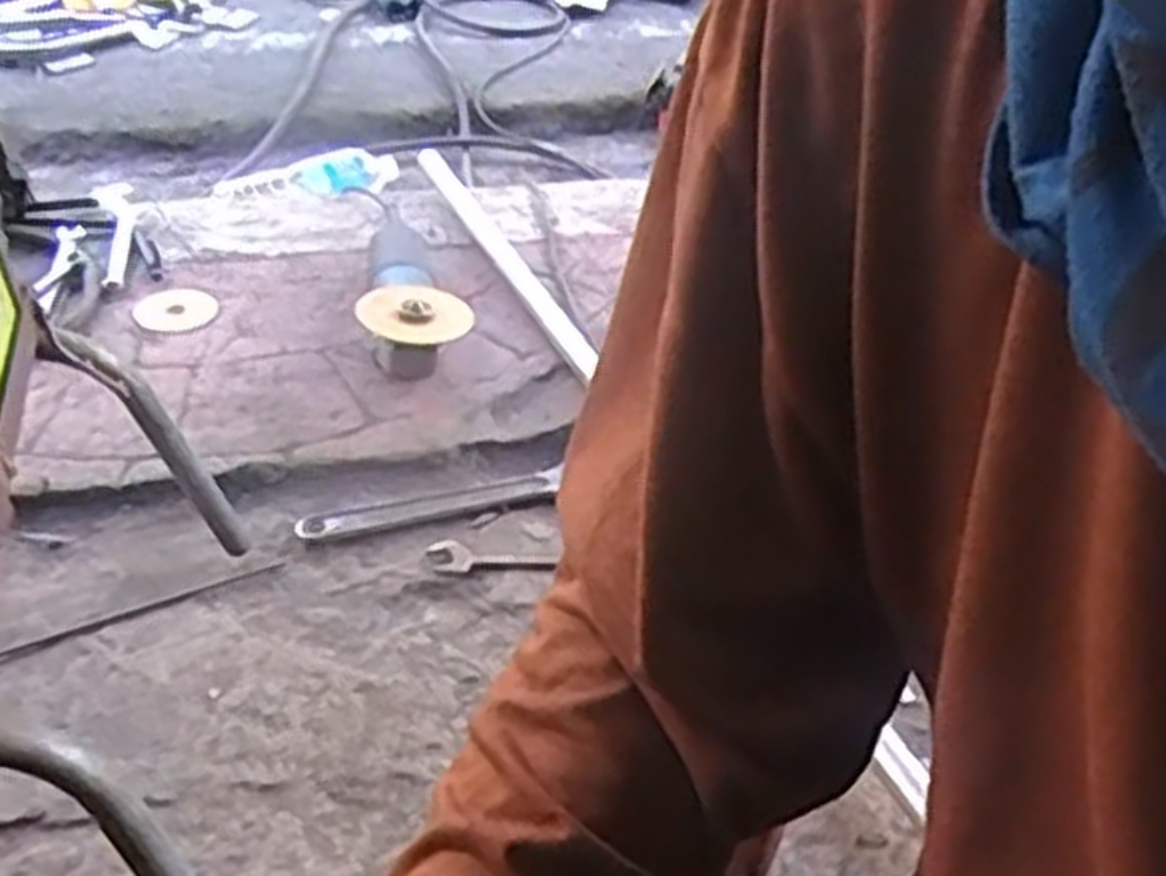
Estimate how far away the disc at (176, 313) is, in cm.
114.7
